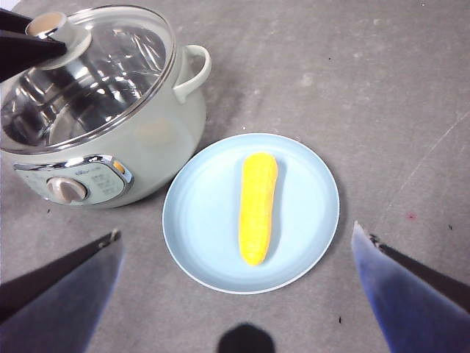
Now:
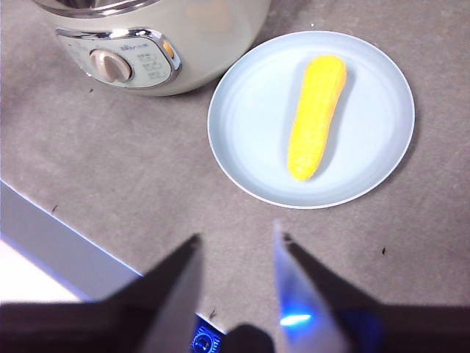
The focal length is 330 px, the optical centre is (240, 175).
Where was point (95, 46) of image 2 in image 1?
[51, 175]
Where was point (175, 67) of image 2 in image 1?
[127, 181]
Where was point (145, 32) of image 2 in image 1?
[97, 158]
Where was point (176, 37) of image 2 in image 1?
[126, 156]
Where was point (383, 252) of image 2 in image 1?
[340, 321]
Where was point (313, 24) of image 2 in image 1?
[244, 127]
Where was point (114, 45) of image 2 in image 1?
[69, 172]
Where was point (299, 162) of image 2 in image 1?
[249, 248]
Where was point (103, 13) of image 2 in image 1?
[59, 148]
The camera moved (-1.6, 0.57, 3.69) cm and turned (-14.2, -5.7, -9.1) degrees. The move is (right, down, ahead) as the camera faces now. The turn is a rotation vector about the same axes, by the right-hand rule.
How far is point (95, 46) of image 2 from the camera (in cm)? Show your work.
Match in image 1: (51, 175)
Lens distortion: small
Without the rotation = (51, 175) rotated by (14.2, 5.7, 9.1) degrees = (94, 66)
Disparity in y = 66 - 46 = 20 px
Pixels from centre = 66 - 175 = -109 px
Depth = (focal length · move down - pixels from centre · move ahead) / disparity = (330 · 0.57 - (-109) · 3.69) / 20 = (188.1 - (-402.21)) / 20 = 590.31 / 20 = 29.5 cm
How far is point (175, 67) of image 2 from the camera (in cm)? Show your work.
Match in image 1: (127, 181)
Lens distortion: small
Without the rotation = (127, 181) rotated by (14.2, 5.7, 9.1) degrees = (167, 83)
Disparity in y = 83 - 67 = 16 px
Pixels from centre = 83 - 175 = -92 px
Depth = (focal length · move down - pixels from centre · move ahead) / disparity = (330 · 0.57 - (-92) · 3.69) / 16 = (188.1 - (-339.48)) / 16 = 527.58 / 16 = 33.0 cm
